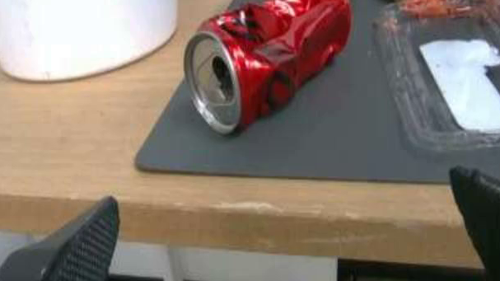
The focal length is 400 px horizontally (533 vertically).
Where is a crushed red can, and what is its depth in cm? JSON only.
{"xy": [269, 49], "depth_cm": 27.5}
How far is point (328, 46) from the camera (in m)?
0.32
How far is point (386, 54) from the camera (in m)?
0.34
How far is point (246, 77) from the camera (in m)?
0.26
